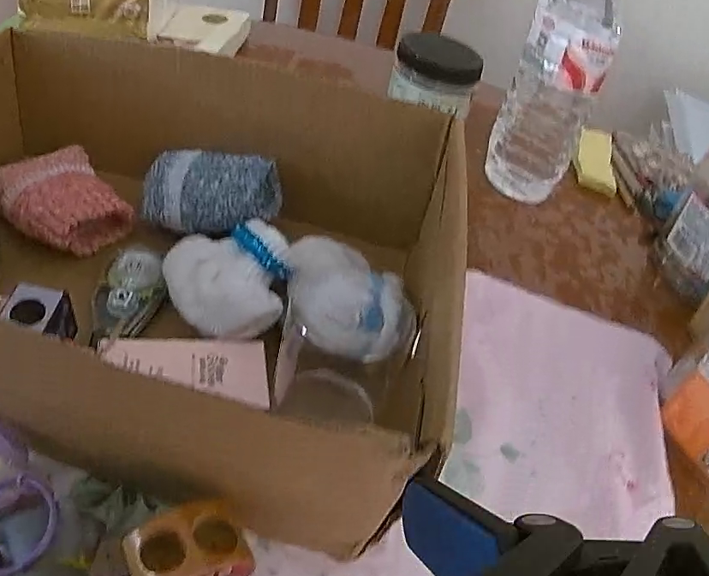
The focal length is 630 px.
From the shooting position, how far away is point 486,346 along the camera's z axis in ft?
1.242

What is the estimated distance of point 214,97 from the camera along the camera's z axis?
0.360 meters

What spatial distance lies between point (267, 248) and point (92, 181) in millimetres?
128

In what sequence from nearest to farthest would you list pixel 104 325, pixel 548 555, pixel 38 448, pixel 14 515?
1. pixel 548 555
2. pixel 14 515
3. pixel 38 448
4. pixel 104 325

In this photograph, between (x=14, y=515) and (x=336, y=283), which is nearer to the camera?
(x=14, y=515)

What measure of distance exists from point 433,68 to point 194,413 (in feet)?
1.212

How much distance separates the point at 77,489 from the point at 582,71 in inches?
16.37

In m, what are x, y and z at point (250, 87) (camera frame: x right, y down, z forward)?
(-0.056, -0.116, 0.353)

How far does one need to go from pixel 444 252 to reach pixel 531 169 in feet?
0.768

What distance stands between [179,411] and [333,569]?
0.383 ft

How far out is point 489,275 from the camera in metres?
0.429

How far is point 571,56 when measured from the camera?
16.34 inches

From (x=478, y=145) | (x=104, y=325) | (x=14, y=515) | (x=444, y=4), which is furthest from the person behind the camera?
(x=444, y=4)

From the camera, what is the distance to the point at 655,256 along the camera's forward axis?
1.611 ft

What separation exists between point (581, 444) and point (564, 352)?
6.7cm

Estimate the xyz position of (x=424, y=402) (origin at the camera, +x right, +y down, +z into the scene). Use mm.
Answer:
(26, 41, 229)

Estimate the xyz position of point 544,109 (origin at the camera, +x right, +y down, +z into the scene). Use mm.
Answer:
(145, -131, 449)

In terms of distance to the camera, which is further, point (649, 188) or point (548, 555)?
point (649, 188)

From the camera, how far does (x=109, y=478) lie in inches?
10.05

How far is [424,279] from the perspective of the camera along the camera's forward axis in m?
0.323

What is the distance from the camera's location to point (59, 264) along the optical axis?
34.3 cm

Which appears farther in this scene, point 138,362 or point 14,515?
point 138,362

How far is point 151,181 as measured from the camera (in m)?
0.360
